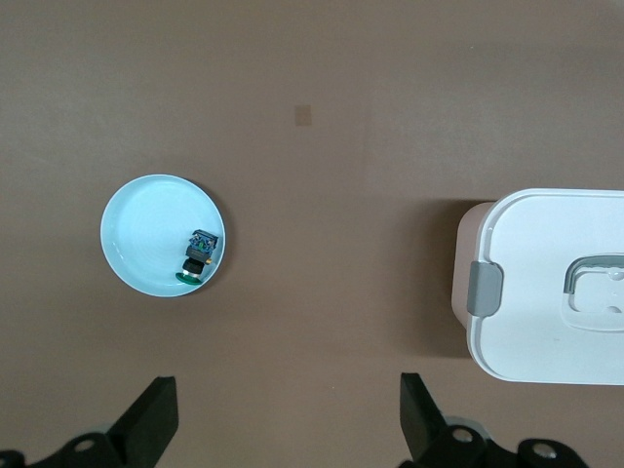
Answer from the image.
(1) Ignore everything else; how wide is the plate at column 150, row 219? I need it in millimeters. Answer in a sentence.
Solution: In reality, the plate at column 150, row 219 is 184 mm wide.
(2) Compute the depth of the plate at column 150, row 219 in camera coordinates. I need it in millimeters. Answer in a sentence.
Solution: The range from the camera to the plate at column 150, row 219 is 572 mm.
